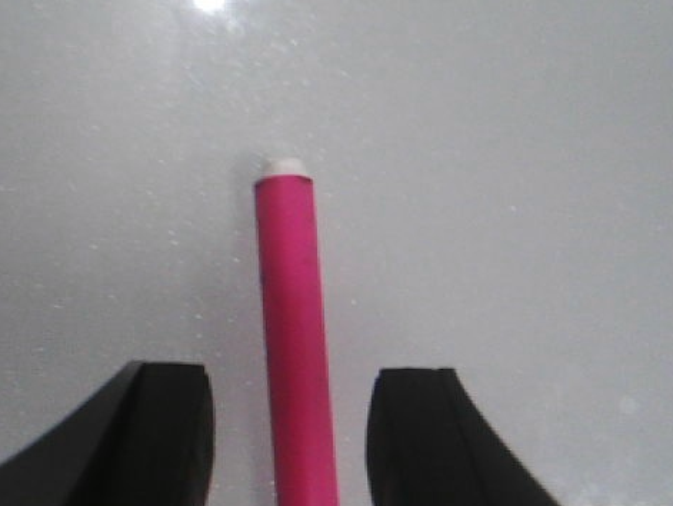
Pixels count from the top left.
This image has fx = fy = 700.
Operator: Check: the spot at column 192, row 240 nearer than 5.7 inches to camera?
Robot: No
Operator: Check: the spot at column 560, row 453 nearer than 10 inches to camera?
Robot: Yes
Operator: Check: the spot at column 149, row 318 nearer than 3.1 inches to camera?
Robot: No
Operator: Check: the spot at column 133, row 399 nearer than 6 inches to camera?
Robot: Yes
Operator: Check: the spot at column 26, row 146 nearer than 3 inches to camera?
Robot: No
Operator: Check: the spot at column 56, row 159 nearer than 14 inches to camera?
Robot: Yes
